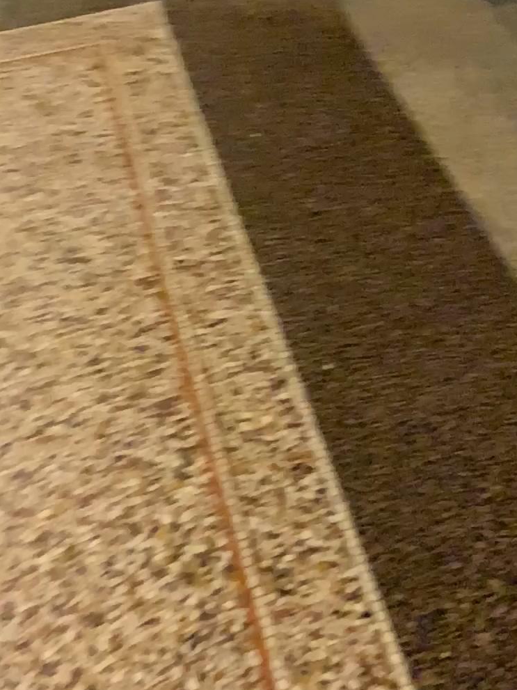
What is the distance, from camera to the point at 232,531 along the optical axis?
172 cm

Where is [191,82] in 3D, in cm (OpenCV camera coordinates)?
(-17, -66, 276)

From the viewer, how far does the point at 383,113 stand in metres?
2.58

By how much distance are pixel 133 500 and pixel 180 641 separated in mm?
278

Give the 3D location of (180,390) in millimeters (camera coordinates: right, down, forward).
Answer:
(-138, 81, 1956)

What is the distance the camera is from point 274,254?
7.27ft

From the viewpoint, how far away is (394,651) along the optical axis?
1539 millimetres

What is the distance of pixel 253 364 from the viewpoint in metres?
1.99

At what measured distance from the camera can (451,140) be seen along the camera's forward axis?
247 centimetres

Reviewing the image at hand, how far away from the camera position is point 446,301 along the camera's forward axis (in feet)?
6.76

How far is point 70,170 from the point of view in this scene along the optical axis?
2.52 meters

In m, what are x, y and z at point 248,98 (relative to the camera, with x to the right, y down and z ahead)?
(-0.02, -0.60, 2.68)

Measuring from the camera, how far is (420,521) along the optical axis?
1.70 meters

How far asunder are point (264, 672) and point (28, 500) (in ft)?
1.66
